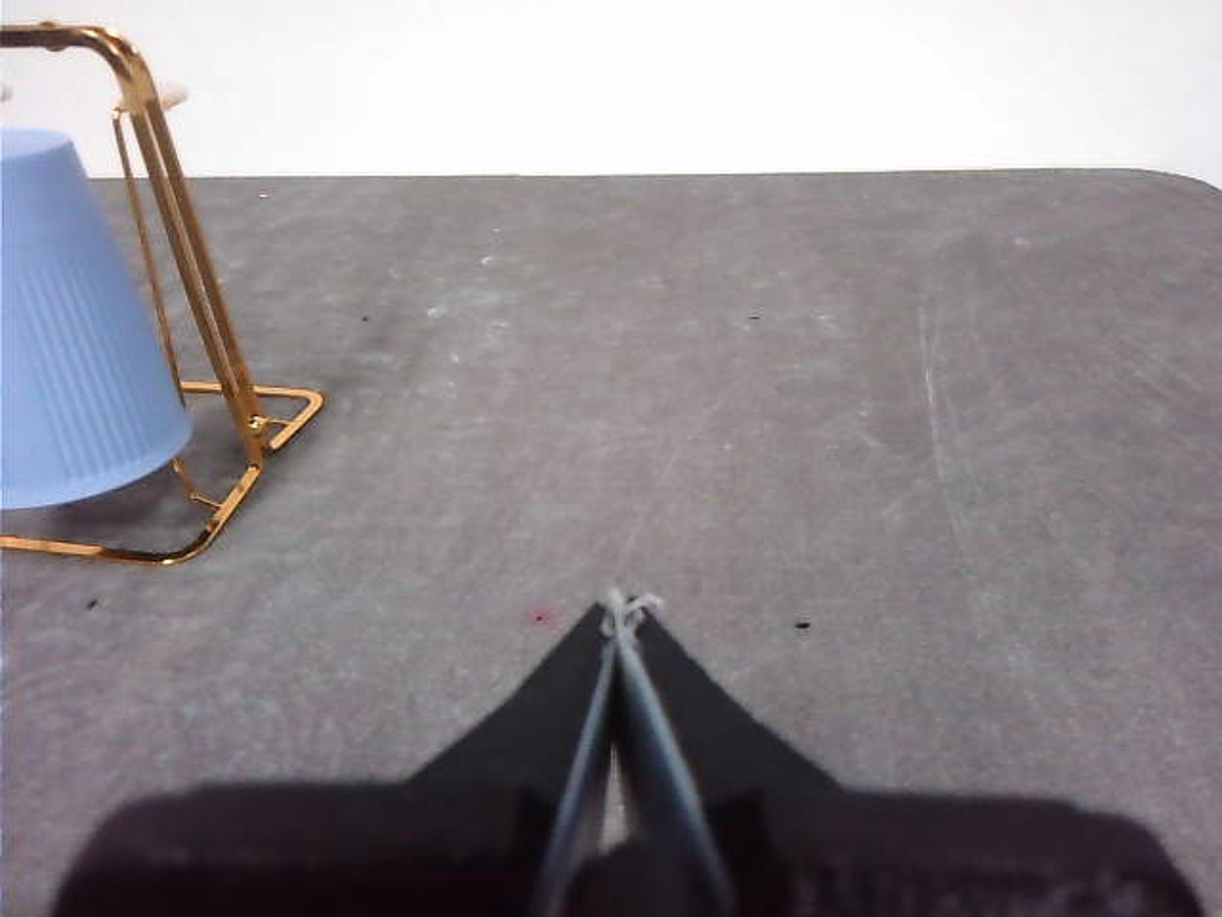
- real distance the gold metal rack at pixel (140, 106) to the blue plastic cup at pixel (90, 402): 10.2 cm
